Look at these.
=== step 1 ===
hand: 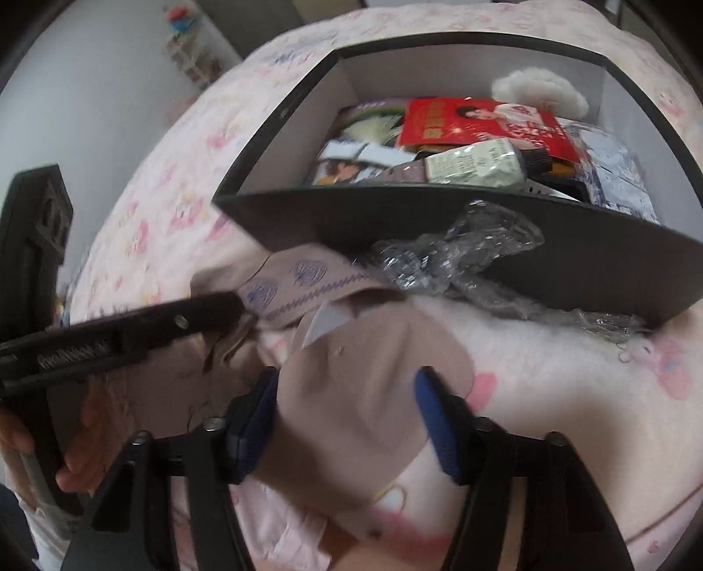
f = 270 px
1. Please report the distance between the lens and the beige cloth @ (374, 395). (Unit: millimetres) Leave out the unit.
105
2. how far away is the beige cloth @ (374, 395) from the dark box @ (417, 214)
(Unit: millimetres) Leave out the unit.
74
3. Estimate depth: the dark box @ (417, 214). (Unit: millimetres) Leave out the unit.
96
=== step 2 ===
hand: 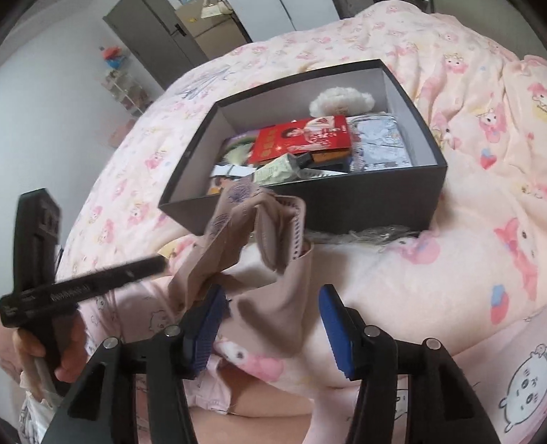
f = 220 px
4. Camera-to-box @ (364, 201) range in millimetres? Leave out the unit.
172
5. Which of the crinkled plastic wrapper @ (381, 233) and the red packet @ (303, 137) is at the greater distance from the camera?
red packet
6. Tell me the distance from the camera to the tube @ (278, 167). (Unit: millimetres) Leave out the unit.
221
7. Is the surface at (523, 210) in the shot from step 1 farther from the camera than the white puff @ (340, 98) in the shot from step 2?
No
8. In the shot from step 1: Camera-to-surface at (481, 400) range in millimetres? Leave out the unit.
94
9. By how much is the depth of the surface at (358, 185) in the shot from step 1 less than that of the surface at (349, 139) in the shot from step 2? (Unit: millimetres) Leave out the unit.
154
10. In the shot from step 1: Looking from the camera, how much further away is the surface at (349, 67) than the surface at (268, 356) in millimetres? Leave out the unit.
74
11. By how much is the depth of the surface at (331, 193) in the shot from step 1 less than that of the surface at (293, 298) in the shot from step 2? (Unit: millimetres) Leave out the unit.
28
